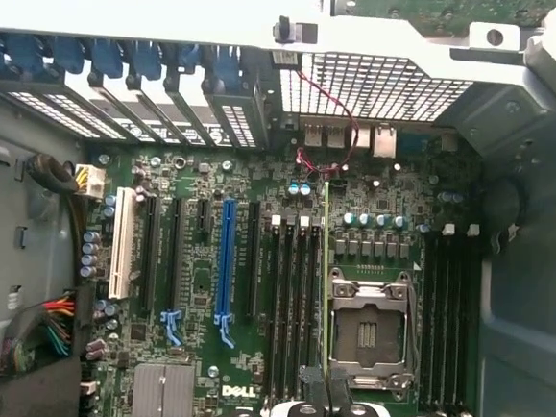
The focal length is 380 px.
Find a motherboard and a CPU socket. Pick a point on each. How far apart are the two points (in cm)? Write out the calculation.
Motherboard: at (248, 268), depth ≈ 30.4 cm
CPU socket: at (372, 312), depth ≈ 30.3 cm
Gap in the image plane ≈ 10.5 cm
Depth gap = 30.4 − 30.3 = 0.1 cm
Total distance = √(gap in the image plane² + depth gap²) = √(10.5² + 0.1²) = 10.5 cm
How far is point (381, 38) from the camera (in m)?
0.164
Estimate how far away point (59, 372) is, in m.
0.249
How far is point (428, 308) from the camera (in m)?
0.305
